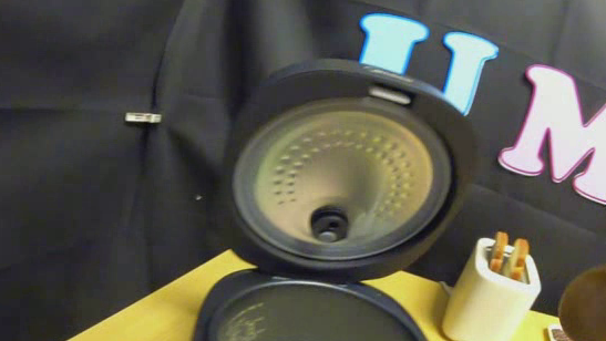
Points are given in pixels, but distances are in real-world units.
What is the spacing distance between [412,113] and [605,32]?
819 mm

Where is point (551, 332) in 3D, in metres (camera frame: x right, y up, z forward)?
(0.517, -0.378, 0.533)

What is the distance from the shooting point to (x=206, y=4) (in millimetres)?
892

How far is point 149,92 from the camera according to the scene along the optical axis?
87.5 cm

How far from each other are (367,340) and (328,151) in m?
0.242

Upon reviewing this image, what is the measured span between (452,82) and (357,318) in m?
0.637

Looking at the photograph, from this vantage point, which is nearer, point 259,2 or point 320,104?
point 320,104

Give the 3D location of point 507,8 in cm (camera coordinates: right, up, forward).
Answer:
(47.5, 47.3, 67.5)

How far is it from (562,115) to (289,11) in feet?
2.413

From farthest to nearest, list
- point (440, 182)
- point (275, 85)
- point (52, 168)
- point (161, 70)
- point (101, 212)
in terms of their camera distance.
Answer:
point (161, 70) > point (101, 212) > point (52, 168) > point (440, 182) > point (275, 85)

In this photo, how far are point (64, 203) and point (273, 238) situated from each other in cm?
62.0

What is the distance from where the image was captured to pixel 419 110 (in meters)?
0.262

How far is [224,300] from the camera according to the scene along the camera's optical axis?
30.2 centimetres

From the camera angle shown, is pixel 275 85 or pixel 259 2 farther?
pixel 259 2

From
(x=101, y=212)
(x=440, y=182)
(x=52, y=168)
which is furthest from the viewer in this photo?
(x=101, y=212)

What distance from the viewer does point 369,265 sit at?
36.7cm

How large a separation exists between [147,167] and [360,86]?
32.25 inches

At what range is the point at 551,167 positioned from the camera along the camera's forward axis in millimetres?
680

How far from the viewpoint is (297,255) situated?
0.370 m

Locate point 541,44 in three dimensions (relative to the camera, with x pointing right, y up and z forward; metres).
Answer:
(0.550, 0.367, 0.659)

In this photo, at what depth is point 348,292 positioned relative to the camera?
1.186 feet

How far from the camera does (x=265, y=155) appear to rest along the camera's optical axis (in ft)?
1.010
